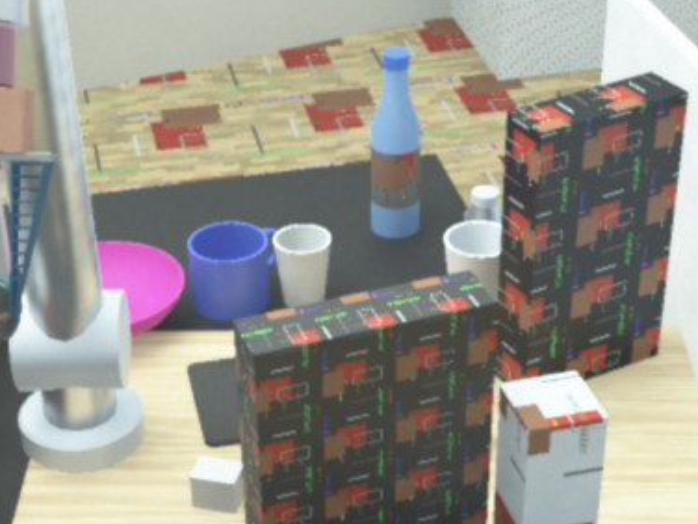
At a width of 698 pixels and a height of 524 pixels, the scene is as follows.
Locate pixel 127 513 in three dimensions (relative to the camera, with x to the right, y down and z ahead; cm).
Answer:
(-21.3, 24.2, 149.3)

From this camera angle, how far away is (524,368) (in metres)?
1.62

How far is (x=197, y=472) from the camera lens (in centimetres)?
148.6

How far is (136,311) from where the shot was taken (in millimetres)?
1795

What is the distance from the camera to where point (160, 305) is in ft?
5.87

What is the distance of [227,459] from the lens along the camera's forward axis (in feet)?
5.13

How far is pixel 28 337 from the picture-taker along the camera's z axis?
4.889 ft

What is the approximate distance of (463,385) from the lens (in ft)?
4.25

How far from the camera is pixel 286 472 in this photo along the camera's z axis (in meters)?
1.27

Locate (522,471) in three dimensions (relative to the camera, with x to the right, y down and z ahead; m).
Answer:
(0.146, 0.176, 1.329)

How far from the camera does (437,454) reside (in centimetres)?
132.2
